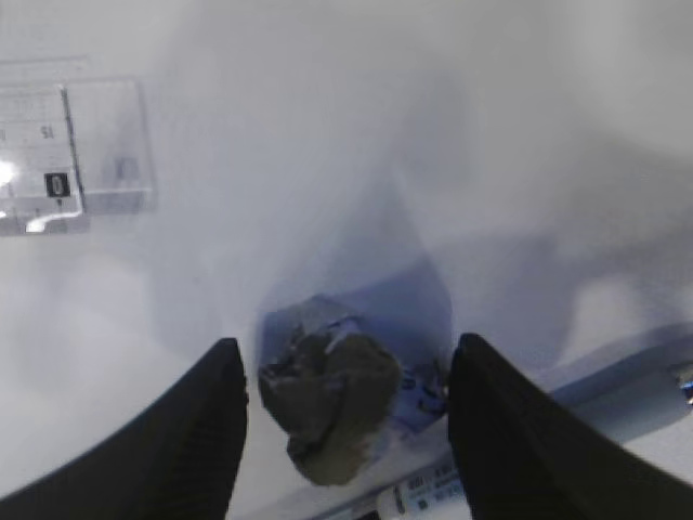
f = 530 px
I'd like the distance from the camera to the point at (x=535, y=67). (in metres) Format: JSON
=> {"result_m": 0.109}
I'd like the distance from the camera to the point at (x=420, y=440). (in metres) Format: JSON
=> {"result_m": 0.132}
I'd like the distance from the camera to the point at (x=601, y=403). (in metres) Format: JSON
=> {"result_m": 0.121}
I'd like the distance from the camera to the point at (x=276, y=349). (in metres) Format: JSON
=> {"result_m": 0.128}
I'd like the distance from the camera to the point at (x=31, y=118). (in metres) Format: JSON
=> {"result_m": 0.115}
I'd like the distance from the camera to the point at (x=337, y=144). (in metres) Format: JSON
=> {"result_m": 0.115}
